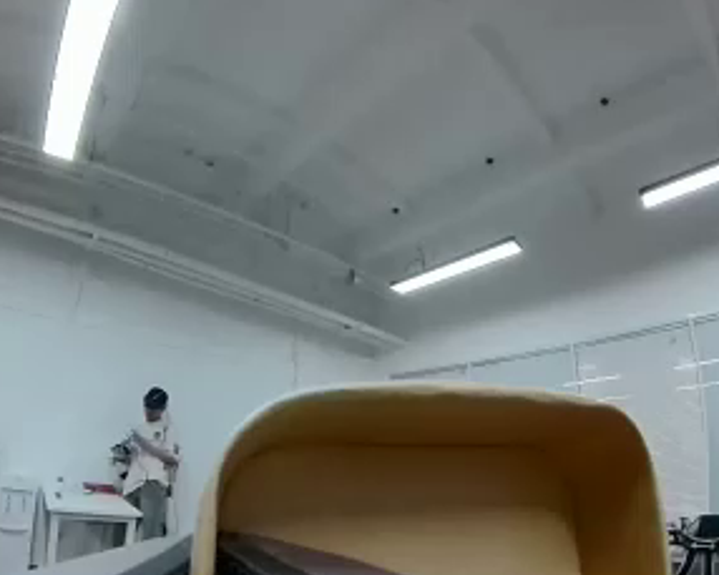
Can you tell if point <519, 151> is closer to the camera than point <28, 28>? (Y/N)
N
Estimate how far from the lens point <222, 28> is.
2.37 m
Point <26, 395> vs point <325, 279>, which is nearer the lens?
point <26, 395>
In terms of depth, which comes first from the camera: point <373, 66> or point <360, 244>?
point <373, 66>
